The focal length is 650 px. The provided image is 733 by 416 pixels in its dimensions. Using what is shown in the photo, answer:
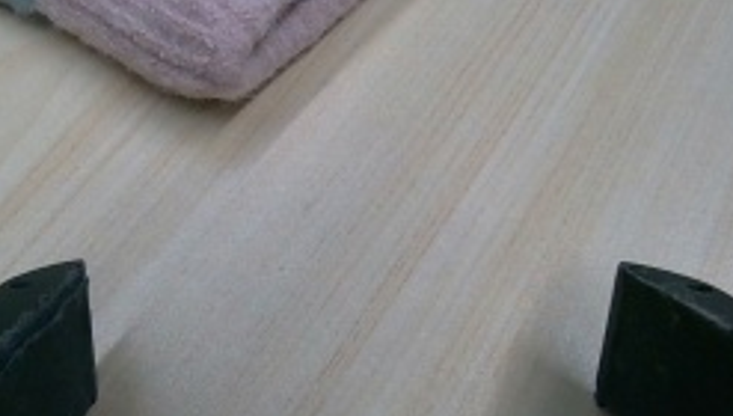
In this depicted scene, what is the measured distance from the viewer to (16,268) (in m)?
0.106

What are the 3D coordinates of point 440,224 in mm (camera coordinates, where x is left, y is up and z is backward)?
(-13, -3, -120)

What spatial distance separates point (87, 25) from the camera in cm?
12.4

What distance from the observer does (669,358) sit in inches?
3.19

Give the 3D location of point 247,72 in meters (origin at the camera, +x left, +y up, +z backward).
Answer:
(0.022, 0.025, -0.120)

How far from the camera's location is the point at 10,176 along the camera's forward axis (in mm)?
116

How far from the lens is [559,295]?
0.377 ft

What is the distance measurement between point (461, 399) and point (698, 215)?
60 mm

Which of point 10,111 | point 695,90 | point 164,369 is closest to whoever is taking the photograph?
point 164,369

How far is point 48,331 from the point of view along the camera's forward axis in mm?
70

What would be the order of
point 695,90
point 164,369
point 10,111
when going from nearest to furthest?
1. point 164,369
2. point 10,111
3. point 695,90

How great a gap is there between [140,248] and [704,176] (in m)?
0.107

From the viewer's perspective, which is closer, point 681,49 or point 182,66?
point 182,66

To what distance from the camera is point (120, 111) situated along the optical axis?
12.6cm

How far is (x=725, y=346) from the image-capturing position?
73mm

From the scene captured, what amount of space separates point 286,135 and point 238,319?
0.130 feet

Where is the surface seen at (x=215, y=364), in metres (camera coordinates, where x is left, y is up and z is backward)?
(0.025, -0.025, -0.101)

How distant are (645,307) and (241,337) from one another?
6.0 centimetres

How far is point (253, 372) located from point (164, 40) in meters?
0.063

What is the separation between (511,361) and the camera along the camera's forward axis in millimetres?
108

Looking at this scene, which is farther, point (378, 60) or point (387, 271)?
point (378, 60)

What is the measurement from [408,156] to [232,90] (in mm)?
36
